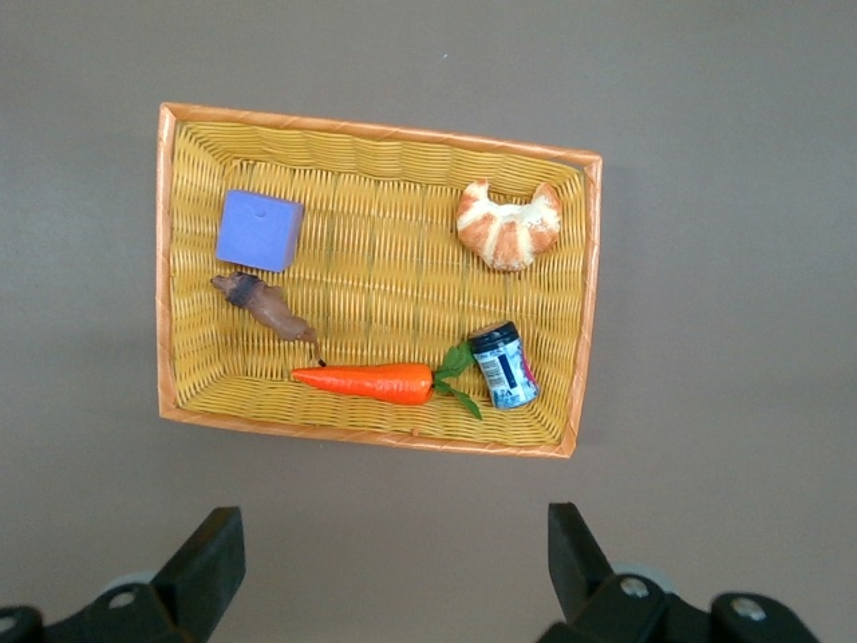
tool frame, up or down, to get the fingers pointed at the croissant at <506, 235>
In the gripper frame, pointing straight at the croissant at <506, 235> requires the gripper to move up.
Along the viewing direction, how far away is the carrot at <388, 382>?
That's 50.9 centimeters.
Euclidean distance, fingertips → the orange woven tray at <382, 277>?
The gap is 38.3 centimeters.
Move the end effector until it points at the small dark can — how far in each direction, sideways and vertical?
Go 7.5 centimeters to the right and 0.1 centimeters up.
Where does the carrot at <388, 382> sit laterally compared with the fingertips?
It's 2.8 centimeters to the left.
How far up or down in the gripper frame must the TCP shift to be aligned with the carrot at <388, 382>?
The up/down move of the end effector in its own frame that lines it up with the carrot at <388, 382> is 3.8 centimeters down.
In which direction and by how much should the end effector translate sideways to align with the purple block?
13.8 centimeters to the left to line up with the purple block.
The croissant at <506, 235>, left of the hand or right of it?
Right, no doubt.
